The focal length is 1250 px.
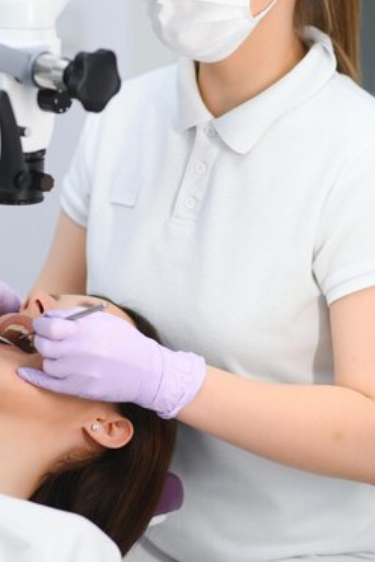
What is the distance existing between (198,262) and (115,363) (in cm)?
28

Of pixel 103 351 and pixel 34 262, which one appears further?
pixel 34 262

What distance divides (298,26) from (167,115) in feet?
0.67

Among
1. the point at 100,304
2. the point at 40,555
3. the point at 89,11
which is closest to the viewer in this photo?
the point at 40,555

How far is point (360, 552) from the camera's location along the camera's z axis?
1.50m

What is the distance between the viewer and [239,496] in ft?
4.97

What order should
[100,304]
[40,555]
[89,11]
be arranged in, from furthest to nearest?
[89,11] → [100,304] → [40,555]

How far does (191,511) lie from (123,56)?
144cm

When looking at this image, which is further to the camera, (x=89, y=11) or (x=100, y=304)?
(x=89, y=11)

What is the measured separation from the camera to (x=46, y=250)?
2.85 m

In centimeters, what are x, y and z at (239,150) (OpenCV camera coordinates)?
(6, -16, 151)

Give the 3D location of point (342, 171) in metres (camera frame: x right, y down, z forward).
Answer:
(0.18, -0.13, 1.43)

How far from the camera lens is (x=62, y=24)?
2690 mm

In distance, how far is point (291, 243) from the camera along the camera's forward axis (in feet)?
4.74

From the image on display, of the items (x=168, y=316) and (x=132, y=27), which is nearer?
(x=168, y=316)

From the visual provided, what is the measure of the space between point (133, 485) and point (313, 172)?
0.42 meters

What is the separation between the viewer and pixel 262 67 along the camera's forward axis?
152 centimetres

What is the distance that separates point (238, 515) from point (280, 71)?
1.78 feet

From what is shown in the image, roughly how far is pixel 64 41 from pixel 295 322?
1.44 meters

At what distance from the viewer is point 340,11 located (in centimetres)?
160

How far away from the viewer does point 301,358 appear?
1.48 metres

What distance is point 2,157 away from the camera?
41.6 inches

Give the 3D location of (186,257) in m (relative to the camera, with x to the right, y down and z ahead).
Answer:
(0.00, -0.03, 1.51)
